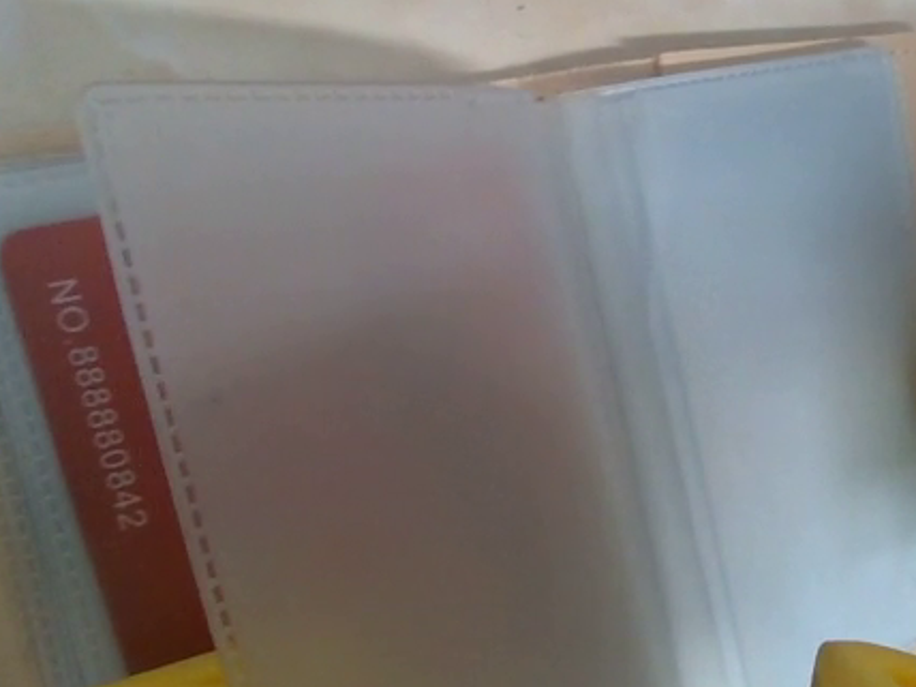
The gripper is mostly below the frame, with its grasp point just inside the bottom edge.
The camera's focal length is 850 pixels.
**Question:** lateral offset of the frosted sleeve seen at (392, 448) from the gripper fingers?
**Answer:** left by 16 millimeters

